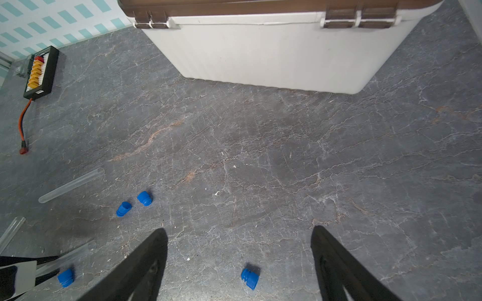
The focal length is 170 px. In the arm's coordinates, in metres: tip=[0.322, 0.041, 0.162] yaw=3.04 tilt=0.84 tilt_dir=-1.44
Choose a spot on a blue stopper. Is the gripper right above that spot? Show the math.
Blue stopper: pixel (250, 277)
Going straight down, the gripper lands at: (265, 224)
Gap right in the image: about -0.019 m
Gap up in the image: about -0.057 m
Image right, in the arm's axes = (cos(yaw), sin(yaw)) = (cos(3.04), sin(3.04)) = (-0.995, 0.101)
Image up, in the arm's axes = (-sin(yaw), cos(yaw)) = (-0.101, -0.995)
Move = gap right * image right + gap up * image up = -0.019 * (-0.995, 0.101) + (-0.057) * (-0.101, -0.995) = (0.025, 0.055) m
Target = tip + move = (0.322, 0.041) + (0.025, 0.055) = (0.347, 0.096) m
Length of the move = sqrt(0.025^2 + 0.055^2) = 0.060 m
Lined up (within 0.02 m)? 0.060 >= 0.02, so no
